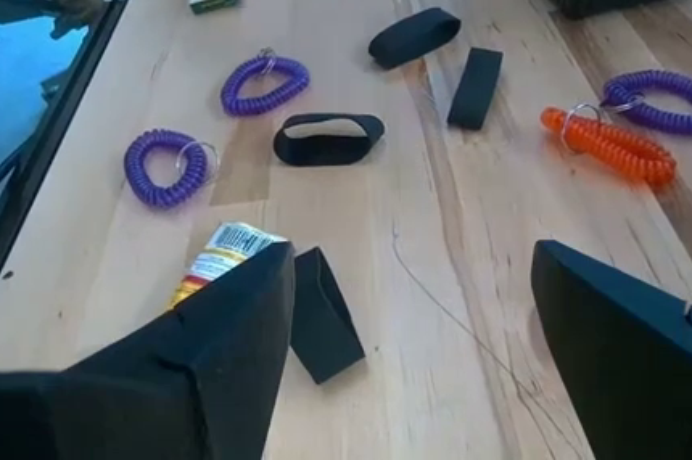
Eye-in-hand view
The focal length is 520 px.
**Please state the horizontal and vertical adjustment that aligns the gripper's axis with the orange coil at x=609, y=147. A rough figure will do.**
10 cm right / 2 cm down

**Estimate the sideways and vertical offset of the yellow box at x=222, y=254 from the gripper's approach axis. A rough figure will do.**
8 cm left / 6 cm down

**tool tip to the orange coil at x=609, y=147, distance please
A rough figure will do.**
17 cm

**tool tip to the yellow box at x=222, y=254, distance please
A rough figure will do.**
14 cm

